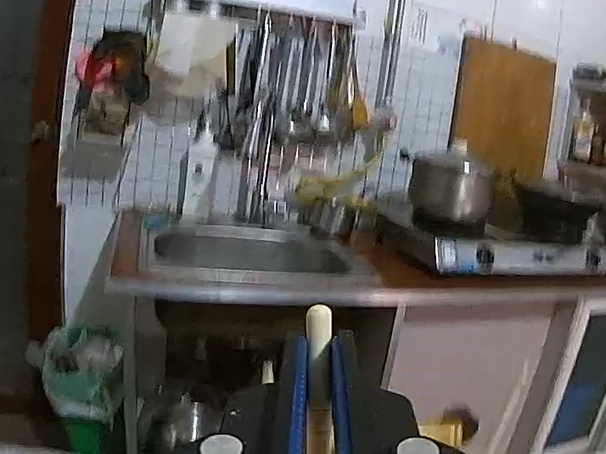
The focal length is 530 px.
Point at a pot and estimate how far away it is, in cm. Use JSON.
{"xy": [451, 187], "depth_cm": 130.9}
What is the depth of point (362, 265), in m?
1.236
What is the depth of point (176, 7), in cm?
126.2
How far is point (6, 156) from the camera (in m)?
1.309
